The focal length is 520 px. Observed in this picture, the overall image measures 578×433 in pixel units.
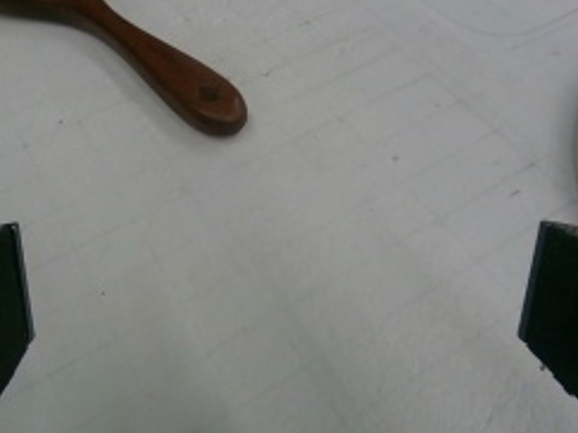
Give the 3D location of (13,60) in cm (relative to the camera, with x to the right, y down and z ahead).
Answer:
(-13.1, -7.4, 23.0)

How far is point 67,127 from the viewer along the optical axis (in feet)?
0.69

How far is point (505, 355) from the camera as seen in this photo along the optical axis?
167 mm

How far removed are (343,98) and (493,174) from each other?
66mm

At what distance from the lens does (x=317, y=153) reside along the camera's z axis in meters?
0.21

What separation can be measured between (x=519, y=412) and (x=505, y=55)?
155mm

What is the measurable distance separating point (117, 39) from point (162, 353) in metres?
0.14

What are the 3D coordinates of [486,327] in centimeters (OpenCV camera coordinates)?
(6.1, 3.5, 17.2)

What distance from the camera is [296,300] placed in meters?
0.17

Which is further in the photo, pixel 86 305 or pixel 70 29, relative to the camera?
pixel 70 29

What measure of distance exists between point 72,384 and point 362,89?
0.535 ft

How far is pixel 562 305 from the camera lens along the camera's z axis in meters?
0.09

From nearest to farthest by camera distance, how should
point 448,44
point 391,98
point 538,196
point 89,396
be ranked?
point 89,396, point 538,196, point 391,98, point 448,44

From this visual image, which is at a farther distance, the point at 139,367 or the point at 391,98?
the point at 391,98

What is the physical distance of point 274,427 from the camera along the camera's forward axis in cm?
15.1

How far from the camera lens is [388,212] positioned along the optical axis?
19.4cm

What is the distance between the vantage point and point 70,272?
0.17 m

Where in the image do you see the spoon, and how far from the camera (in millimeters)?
[89,17], 232 millimeters
